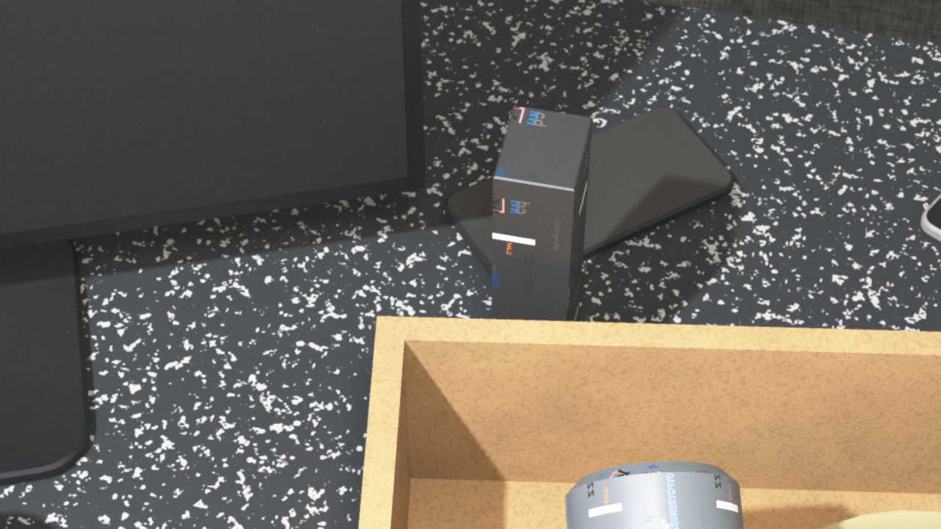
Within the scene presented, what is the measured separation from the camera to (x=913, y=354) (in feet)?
2.83

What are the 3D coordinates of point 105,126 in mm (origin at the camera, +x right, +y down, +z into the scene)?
(-174, -66, 888)

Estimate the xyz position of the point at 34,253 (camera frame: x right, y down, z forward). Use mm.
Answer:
(-245, -6, 1045)

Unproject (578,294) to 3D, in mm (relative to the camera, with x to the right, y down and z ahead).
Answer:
(56, 16, 955)

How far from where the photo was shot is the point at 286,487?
95.7 centimetres

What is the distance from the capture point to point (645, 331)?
2.855 feet

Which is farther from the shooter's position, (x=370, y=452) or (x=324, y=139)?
(x=324, y=139)

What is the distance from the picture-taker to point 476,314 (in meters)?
1.03

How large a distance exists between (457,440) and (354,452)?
69 mm

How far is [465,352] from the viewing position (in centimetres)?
87.3

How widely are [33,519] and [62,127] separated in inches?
8.11

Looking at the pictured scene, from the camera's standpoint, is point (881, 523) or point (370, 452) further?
point (881, 523)

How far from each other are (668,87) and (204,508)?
0.40 m

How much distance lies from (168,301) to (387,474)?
0.861ft

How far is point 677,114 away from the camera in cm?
111.6

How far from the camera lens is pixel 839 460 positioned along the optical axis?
931 millimetres

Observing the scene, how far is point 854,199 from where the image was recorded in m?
1.08

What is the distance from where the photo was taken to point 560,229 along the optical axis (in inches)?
33.66

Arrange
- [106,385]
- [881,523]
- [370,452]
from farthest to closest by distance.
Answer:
1. [106,385]
2. [881,523]
3. [370,452]

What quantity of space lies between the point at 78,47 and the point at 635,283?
1.155 feet

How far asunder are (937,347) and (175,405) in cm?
39.6

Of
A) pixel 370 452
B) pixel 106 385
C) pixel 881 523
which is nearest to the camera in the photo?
pixel 370 452
